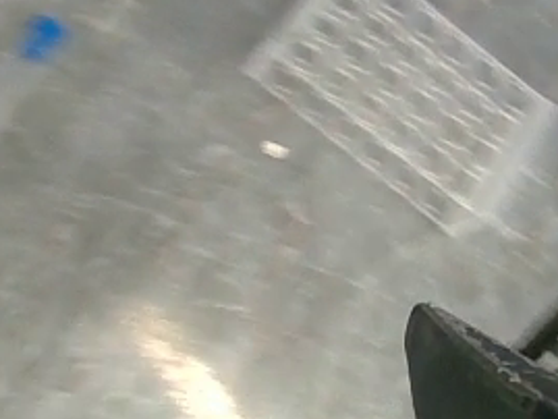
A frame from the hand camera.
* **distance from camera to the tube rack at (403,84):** 16.8 in
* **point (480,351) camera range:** 4.8 in
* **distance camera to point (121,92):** 14.6 in
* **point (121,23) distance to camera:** 14.9 in
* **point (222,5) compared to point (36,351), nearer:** point (36,351)
